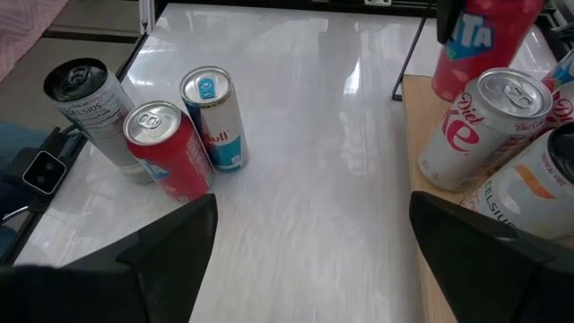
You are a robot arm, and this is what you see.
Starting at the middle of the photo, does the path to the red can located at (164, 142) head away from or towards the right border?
away from

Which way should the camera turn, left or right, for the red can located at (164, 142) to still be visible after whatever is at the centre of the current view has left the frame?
left

